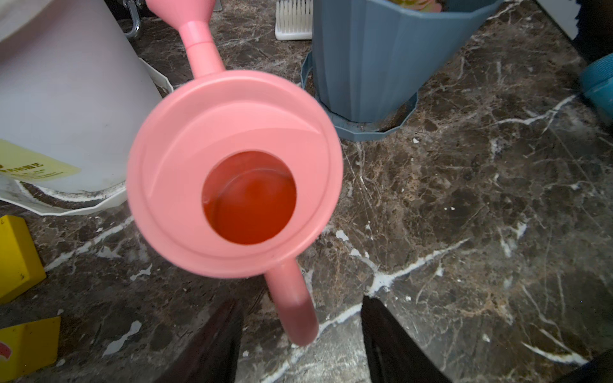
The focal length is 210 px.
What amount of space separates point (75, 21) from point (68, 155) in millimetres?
81

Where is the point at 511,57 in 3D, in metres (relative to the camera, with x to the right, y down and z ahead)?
(0.297, -0.169, 0.302)

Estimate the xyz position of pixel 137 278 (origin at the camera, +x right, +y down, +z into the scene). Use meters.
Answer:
(-0.137, 0.073, 0.180)

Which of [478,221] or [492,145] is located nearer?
[478,221]

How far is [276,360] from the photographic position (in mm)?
169

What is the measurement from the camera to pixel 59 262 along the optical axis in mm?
180

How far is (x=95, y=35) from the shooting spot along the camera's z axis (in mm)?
128

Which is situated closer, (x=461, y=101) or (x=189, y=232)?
(x=189, y=232)

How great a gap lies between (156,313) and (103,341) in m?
0.039

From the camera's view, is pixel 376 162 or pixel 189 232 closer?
pixel 189 232

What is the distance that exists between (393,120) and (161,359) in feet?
0.983

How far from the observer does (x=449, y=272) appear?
0.201 meters

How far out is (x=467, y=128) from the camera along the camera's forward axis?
0.256m

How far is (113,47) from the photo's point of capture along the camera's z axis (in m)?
0.144

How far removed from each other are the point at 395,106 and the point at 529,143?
187 millimetres

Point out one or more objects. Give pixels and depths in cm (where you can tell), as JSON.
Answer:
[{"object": "desk", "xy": [464, 215], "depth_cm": 22.0}, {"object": "pink watering can", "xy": [232, 133]}]

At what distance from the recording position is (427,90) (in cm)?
27.0

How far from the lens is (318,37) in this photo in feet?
0.564
